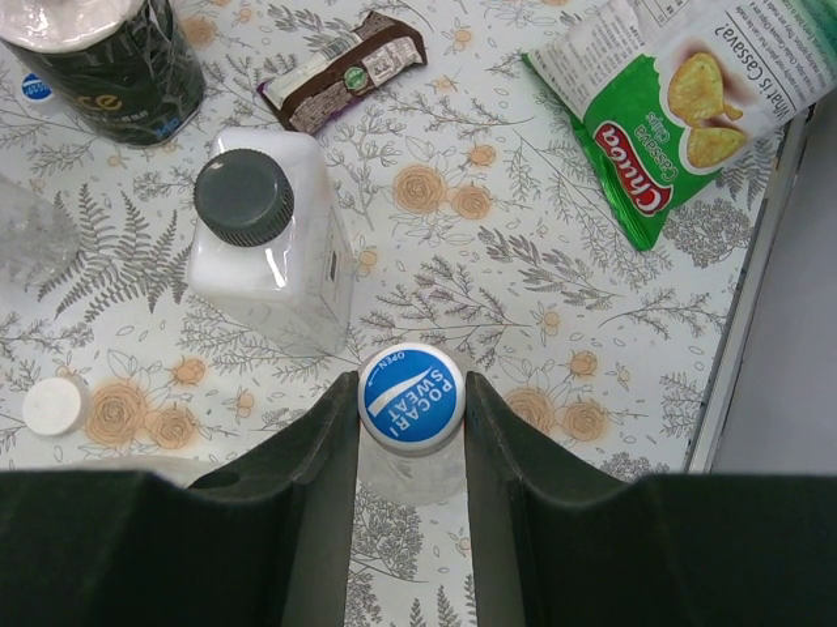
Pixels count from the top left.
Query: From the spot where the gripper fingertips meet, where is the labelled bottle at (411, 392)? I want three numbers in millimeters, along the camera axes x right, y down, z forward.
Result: (-1, -1, -19)
